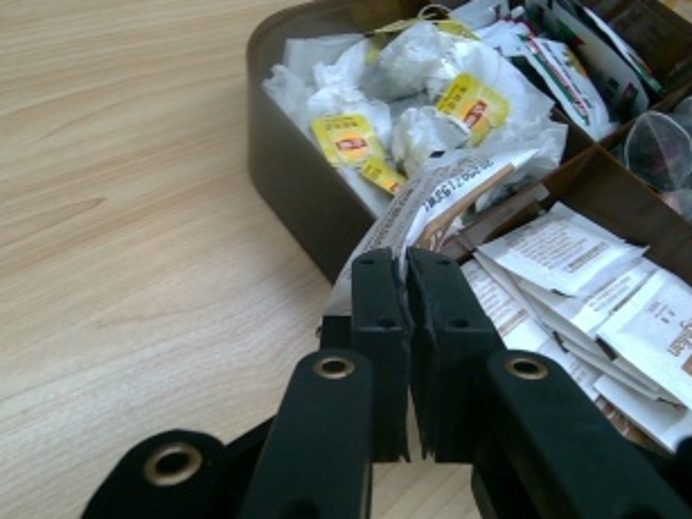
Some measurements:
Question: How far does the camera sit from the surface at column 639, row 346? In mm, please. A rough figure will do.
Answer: 186mm

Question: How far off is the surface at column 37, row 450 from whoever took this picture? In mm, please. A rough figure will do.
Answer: 167mm

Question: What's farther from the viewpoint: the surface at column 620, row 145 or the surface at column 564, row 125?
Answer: the surface at column 620, row 145

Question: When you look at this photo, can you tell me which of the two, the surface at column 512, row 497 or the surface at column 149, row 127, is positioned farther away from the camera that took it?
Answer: the surface at column 149, row 127

